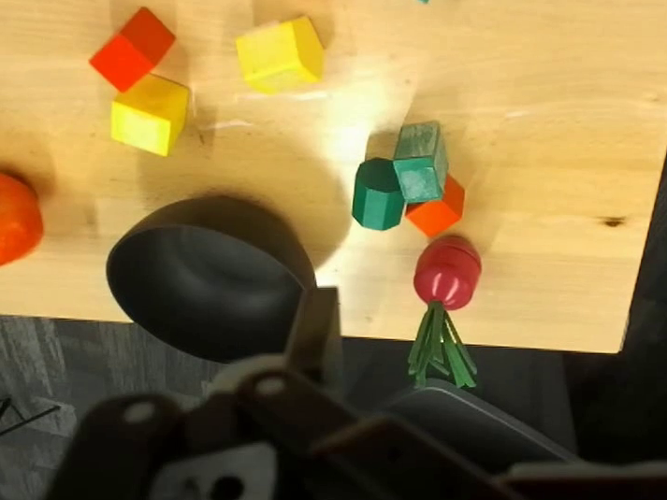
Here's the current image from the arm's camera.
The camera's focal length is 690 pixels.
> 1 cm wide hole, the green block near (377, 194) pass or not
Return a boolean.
False
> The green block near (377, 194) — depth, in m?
About 0.48 m from the camera.
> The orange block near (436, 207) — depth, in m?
Approximately 0.49 m.
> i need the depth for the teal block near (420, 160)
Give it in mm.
Maybe 450 mm.
